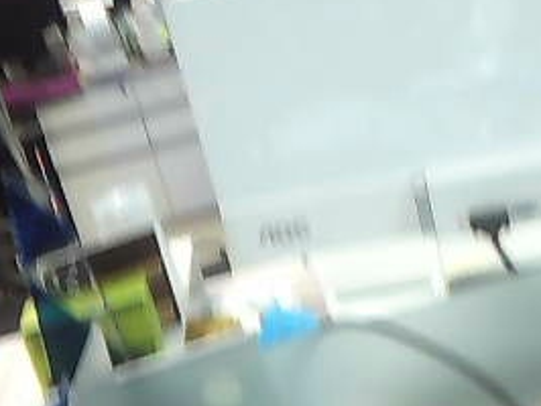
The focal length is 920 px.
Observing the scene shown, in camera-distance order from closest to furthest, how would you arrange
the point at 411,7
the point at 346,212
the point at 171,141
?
the point at 411,7 → the point at 346,212 → the point at 171,141

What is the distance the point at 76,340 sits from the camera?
0.94 m

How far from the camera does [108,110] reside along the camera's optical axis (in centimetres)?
416.4

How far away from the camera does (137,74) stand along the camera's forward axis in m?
4.14

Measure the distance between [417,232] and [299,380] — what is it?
0.819ft

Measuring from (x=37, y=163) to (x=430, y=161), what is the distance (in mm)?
3450

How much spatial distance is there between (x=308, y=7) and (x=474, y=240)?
1.004 feet

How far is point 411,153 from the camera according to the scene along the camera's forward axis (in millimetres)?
962

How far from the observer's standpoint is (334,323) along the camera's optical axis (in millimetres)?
799

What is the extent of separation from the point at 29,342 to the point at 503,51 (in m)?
0.57

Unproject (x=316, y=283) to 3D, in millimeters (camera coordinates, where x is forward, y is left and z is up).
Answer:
(1214, -60, -106)

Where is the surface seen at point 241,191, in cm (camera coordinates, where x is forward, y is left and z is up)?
(100.7, 3.2, 1.2)

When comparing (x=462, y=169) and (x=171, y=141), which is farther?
(x=171, y=141)

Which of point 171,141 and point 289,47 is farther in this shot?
point 171,141

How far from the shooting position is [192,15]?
946mm

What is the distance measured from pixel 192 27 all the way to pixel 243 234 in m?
0.23

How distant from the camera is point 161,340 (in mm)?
1050

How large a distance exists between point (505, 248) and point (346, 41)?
276mm

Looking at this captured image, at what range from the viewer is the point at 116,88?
414.0 centimetres

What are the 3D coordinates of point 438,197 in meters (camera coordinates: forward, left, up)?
(0.964, -0.177, 0.005)

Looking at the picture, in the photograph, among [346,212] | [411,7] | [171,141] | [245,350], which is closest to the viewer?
[245,350]

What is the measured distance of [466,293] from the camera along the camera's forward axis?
0.80 metres
